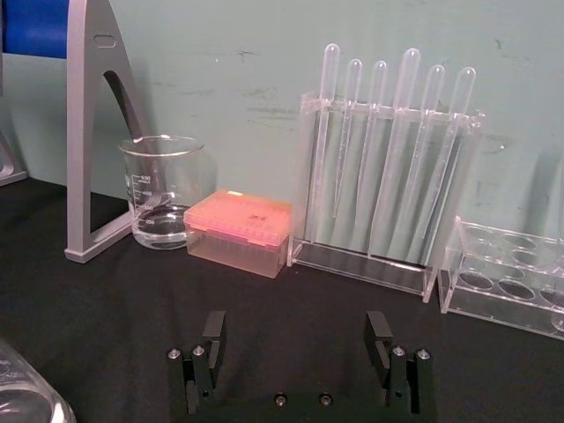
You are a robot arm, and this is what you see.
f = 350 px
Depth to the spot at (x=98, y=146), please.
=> Approximately 51.3 cm.
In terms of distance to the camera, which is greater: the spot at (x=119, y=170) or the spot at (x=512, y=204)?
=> The farther one is the spot at (x=119, y=170).
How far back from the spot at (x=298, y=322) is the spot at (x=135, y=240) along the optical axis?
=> Approximately 11.1 cm.
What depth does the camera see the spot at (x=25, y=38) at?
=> Around 35.3 cm.
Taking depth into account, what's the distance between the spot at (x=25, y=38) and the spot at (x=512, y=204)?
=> They're about 53.2 cm apart.
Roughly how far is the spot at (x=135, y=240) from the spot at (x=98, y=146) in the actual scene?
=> I get 18.3 cm.
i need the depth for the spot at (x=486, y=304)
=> 33.4 cm, roughly.
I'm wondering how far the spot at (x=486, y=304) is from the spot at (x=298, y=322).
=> Estimated: 18.5 cm.
